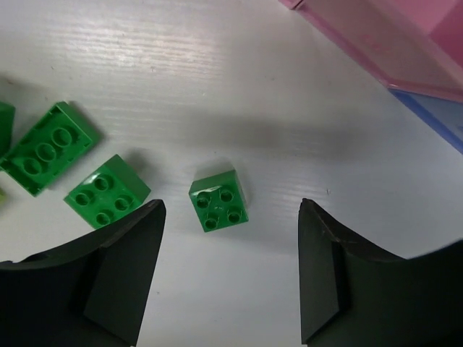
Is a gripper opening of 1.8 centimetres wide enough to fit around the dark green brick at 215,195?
no

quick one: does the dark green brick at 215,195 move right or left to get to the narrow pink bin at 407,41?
right

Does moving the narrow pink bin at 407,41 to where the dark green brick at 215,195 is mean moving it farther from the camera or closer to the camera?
farther

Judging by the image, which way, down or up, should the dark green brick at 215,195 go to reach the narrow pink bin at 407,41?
up

